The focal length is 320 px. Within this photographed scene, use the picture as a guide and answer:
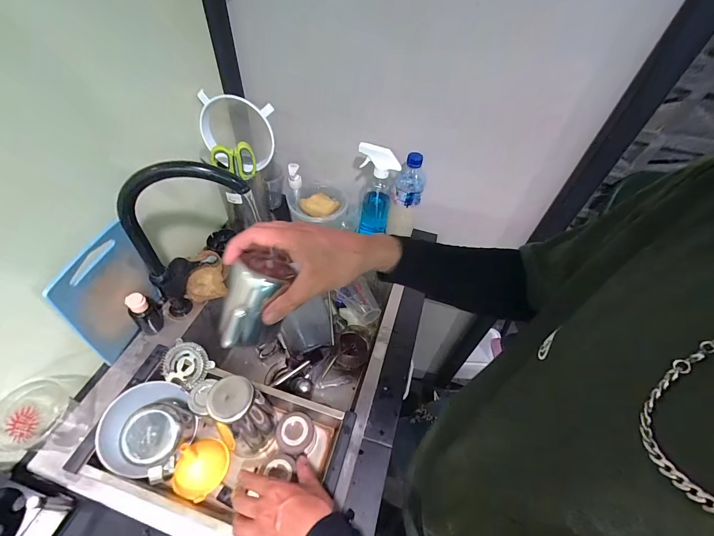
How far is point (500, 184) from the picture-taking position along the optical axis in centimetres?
71.3

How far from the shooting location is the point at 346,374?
778mm

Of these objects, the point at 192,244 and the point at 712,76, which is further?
the point at 712,76

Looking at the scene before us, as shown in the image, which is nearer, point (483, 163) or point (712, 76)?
point (483, 163)

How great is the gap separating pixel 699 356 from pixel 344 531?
36.6 cm

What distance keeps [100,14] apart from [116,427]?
23.86 inches

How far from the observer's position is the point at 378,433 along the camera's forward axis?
1.732 ft

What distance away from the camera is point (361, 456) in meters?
0.510

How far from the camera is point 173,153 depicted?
0.592 metres

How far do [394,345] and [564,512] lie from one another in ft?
1.411

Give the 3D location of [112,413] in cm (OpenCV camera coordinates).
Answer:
(-37.9, 22.4, 49.9)

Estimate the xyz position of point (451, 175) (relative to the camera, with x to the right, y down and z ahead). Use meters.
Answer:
(0.203, -0.200, 0.695)

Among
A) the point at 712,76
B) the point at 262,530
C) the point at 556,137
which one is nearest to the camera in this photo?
the point at 262,530

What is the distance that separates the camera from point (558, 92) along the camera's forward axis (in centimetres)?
53.5

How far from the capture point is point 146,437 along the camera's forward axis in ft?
1.461

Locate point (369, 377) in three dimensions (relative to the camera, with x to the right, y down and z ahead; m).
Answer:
(0.023, 0.200, 0.588)

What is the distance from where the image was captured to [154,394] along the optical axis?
0.532m

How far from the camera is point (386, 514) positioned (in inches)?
44.63

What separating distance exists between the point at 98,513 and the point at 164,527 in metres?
0.098

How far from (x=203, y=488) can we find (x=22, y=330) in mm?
343

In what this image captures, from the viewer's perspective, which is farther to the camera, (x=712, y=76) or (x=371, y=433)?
(x=712, y=76)

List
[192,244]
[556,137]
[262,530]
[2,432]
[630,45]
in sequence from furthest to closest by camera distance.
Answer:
[192,244] → [556,137] → [630,45] → [2,432] → [262,530]

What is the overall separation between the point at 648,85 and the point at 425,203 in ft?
1.338
